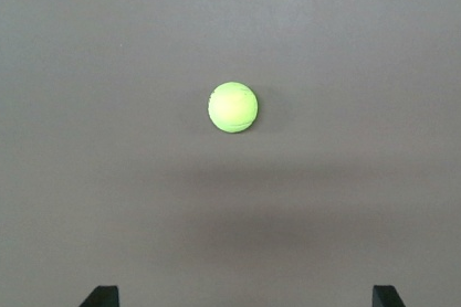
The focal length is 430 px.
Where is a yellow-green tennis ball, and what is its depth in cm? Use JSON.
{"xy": [232, 101], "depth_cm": 55.6}
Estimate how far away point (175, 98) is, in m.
0.61
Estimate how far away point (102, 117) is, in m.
0.62
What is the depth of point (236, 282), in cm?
64.7
